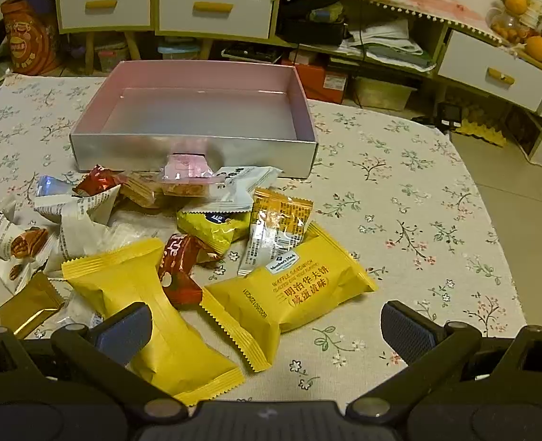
Of the surface at (86, 98) and the surface at (515, 160), the camera is closer to the surface at (86, 98).
Looking through the camera, the red wrapper at pixel (178, 270) is about 24 cm away.
The empty pink-lined box at pixel (198, 112) appears at a camera distance of 44 cm.
Between the red wrapper at pixel (178, 270) and the empty pink-lined box at pixel (198, 112), the distance is 27 cm.
In camera coordinates, the surface at (328, 301) has a depth of 25 cm.
Taking depth into account, the surface at (86, 98) and the surface at (275, 184) are 32 cm apart.
